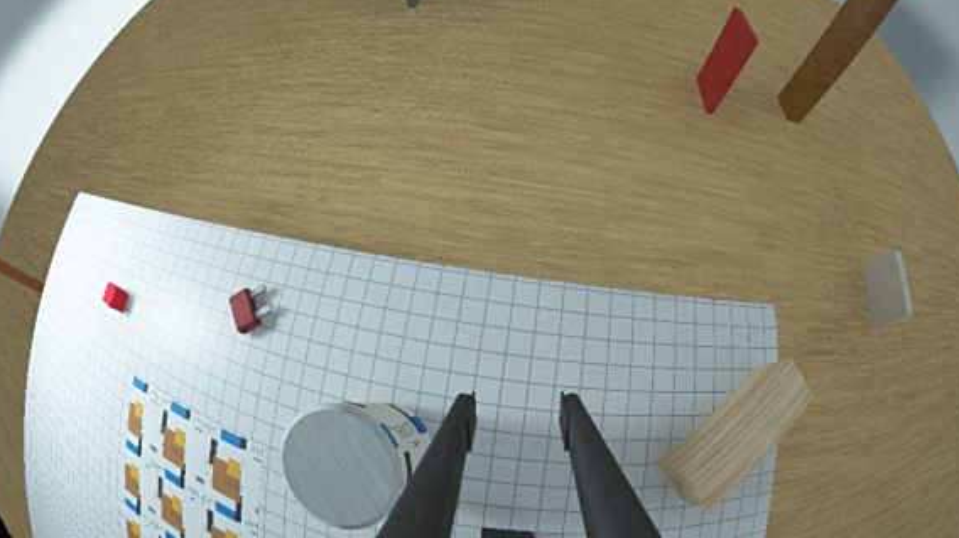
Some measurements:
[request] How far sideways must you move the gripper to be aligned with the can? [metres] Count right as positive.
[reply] -0.086
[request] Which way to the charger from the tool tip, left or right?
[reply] left
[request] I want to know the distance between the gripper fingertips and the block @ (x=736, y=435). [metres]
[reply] 0.217
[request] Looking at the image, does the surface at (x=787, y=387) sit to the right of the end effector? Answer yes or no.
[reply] Yes.
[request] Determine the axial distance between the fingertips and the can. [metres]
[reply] 0.028
